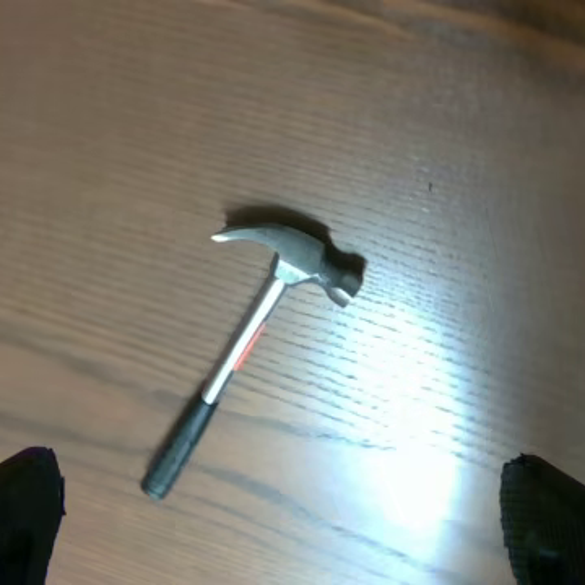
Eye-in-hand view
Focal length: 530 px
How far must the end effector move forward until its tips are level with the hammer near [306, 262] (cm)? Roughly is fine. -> Looks like 14 centimetres.
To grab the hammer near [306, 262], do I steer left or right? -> Looks like right.
